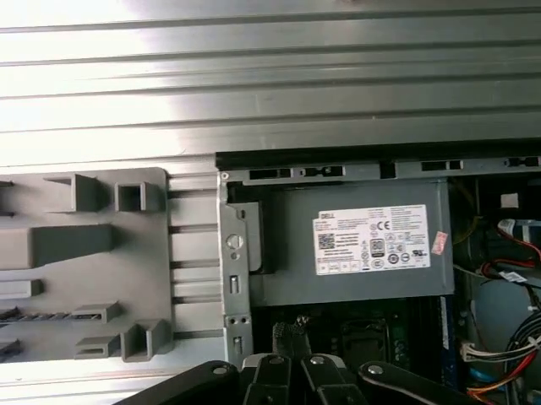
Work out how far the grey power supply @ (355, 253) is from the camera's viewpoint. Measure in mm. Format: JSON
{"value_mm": 224}
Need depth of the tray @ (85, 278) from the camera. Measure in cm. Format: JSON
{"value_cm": 36.6}
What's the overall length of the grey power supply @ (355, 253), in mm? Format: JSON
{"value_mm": 125}
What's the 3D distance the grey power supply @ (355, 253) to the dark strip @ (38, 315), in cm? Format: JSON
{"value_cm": 34.5}
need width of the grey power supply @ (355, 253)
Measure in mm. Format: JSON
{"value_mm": 79}
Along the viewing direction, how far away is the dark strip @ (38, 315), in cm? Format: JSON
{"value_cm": 35.7}
